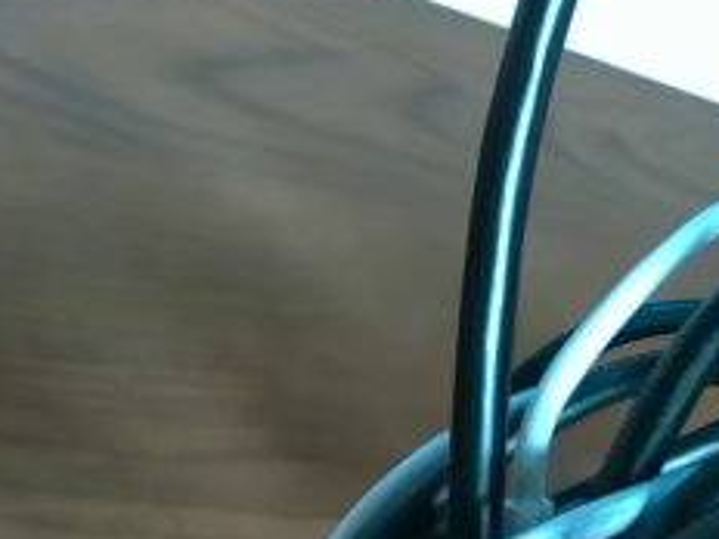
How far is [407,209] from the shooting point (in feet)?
1.760

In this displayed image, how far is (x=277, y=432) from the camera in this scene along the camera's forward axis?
0.431 m

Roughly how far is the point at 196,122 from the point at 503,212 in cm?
40.9

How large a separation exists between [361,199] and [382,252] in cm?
3.0

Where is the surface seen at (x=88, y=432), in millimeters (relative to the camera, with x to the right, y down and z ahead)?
(-98, 61, 391)

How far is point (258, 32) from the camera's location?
540 millimetres

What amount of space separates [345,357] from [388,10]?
0.239 meters

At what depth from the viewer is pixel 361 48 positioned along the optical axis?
1.897ft

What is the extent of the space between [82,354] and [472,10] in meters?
0.360

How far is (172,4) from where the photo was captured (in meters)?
0.518

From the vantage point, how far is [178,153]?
47.6cm

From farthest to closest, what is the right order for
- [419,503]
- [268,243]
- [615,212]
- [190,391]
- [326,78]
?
[615,212] > [326,78] > [268,243] > [190,391] > [419,503]

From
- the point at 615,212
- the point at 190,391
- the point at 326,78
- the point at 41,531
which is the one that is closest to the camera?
the point at 41,531

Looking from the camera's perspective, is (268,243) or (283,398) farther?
(268,243)

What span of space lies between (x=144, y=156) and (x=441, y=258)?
15.8cm

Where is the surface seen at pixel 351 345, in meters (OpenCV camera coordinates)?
(-0.002, 0.035, 0.473)

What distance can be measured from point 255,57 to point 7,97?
13.1cm

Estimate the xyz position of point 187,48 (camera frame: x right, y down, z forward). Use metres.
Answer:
(-0.080, -0.106, 0.509)

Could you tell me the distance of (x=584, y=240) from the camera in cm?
60.4

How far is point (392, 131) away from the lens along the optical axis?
0.557 meters

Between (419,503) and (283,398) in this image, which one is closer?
(419,503)

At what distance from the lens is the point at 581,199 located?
0.620 meters

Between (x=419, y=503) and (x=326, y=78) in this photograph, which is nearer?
(x=419, y=503)
